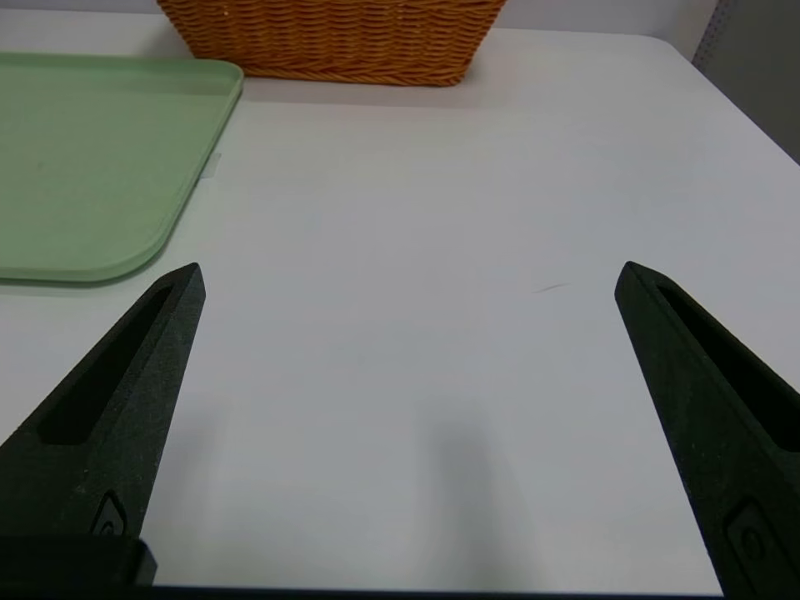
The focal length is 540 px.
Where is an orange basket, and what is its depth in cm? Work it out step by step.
Position in the image: (403, 42)
Edges: (187, 42), (480, 42)
Apparent span = 480 - 187 = 293 px
Real span ~ 23.3 cm
Distance from the camera = focal length * real span / apparent span = 540 * 23.3 / 293 = 42.9 cm
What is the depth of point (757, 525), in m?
0.07
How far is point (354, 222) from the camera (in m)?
0.31
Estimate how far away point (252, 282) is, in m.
0.27
